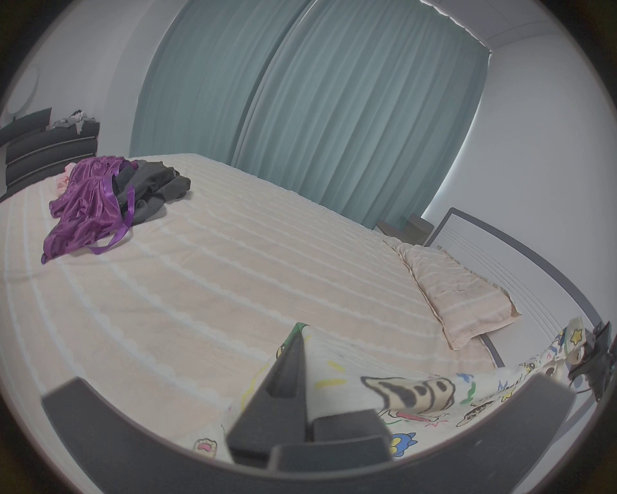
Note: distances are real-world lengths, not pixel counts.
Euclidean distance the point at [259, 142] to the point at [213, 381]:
149cm.
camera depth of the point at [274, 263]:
38cm.
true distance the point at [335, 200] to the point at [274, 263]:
112cm.
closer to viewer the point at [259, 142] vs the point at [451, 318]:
The point at [451, 318].
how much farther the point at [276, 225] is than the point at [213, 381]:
42cm.
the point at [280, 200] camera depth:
83cm.
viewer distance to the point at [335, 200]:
137cm.
